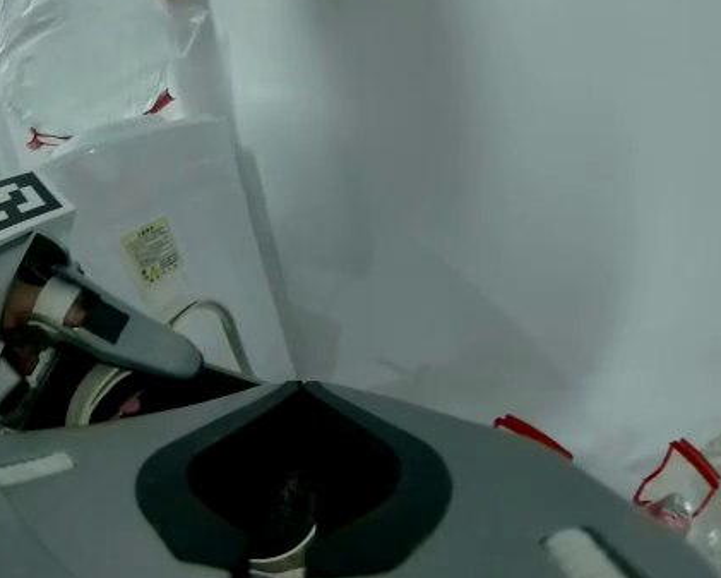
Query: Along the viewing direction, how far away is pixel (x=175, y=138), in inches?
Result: 8.0 inches from the camera.
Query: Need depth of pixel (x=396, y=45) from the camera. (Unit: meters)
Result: Roughly 0.182 meters from the viewpoint.
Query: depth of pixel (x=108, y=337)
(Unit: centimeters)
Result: The depth is 9.5 centimeters.
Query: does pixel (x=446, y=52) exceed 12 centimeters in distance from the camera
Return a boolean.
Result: true
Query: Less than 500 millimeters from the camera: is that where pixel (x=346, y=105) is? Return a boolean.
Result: true
